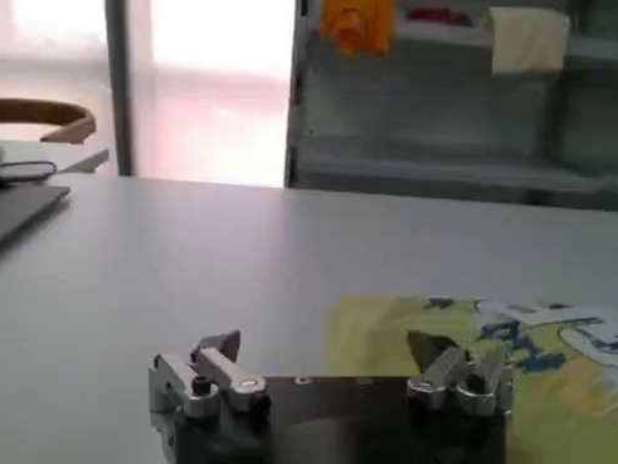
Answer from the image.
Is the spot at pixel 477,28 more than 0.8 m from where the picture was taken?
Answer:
Yes.
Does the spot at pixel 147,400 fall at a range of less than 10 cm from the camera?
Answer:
No.
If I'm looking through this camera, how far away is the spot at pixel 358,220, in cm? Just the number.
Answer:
52.5
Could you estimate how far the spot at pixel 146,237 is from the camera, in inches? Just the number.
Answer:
16.5
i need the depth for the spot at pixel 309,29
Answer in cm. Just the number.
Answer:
99.9
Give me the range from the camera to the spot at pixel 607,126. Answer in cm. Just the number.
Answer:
135.7
